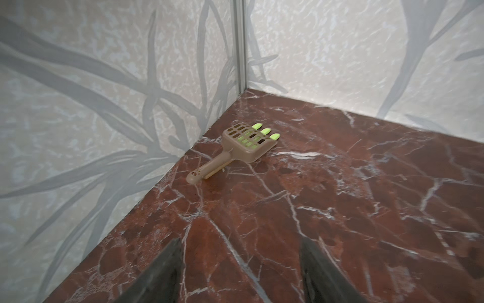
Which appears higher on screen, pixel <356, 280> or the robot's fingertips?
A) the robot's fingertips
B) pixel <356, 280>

A

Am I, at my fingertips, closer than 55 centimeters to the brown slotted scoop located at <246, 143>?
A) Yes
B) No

A

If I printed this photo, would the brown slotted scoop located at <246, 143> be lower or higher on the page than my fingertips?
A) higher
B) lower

A

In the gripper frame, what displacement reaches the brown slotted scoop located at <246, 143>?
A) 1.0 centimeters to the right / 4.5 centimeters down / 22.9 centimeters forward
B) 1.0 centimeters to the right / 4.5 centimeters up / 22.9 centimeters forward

A

